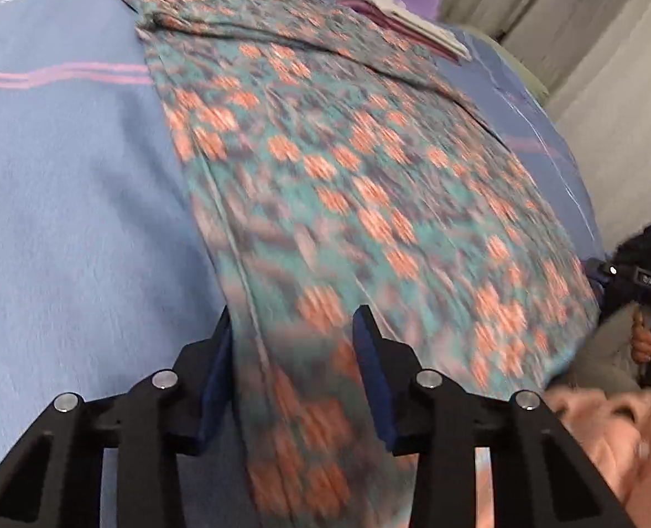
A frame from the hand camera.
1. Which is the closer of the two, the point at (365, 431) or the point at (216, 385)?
The point at (216, 385) sits closer.
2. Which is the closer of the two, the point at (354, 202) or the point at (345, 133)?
The point at (354, 202) sits closer.
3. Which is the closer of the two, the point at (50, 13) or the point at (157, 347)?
The point at (157, 347) sits closer.
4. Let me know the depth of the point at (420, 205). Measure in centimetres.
About 20.2 centimetres.
